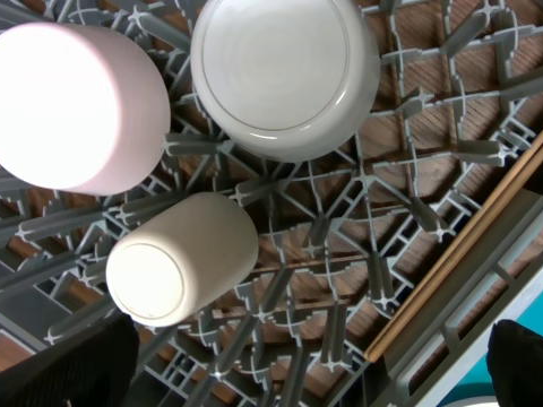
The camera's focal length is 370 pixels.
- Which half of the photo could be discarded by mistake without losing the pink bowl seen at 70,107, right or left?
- right
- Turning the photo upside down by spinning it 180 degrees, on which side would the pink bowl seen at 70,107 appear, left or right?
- right
